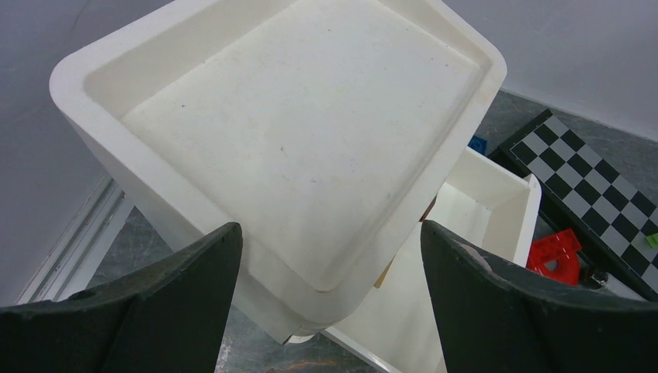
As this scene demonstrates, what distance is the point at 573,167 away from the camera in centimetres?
53.7

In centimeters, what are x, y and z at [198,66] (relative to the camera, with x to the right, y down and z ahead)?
(-9.4, -8.4, 23.1)

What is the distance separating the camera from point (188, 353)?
0.094 m

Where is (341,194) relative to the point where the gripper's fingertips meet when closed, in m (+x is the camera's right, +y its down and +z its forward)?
(0.007, -0.014, 0.058)

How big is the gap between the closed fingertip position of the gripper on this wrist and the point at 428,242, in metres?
0.043

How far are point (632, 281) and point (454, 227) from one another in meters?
0.295

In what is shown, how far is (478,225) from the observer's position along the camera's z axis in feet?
1.321

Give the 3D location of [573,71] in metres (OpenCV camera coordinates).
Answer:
(0.439, -0.213, 0.610)

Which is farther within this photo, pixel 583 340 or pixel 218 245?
pixel 218 245

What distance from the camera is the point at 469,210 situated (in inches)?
16.09

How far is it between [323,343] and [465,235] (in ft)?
0.685

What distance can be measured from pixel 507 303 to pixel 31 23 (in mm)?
432

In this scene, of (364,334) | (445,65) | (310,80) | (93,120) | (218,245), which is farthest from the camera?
(364,334)

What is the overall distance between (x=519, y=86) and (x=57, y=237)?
0.798 meters

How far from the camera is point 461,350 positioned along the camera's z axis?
0.102m

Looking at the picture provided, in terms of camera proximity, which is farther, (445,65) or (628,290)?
(628,290)

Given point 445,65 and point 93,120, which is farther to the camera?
point 445,65

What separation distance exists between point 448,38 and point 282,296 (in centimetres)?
25.5

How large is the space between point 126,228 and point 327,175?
319 mm

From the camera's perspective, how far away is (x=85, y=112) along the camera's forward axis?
16.3 centimetres

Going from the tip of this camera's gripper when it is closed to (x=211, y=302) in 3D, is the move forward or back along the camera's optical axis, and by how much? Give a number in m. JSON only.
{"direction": "back", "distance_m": 0.039}

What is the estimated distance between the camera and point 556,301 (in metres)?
0.063

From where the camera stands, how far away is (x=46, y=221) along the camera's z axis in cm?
39.7

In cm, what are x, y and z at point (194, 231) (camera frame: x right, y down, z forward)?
(-7.0, 2.2, 16.7)

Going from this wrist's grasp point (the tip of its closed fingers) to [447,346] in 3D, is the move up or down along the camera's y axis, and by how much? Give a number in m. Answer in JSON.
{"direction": "down", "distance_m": 0.036}

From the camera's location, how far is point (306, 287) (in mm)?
166

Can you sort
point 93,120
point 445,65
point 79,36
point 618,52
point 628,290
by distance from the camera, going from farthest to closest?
1. point 618,52
2. point 628,290
3. point 79,36
4. point 445,65
5. point 93,120
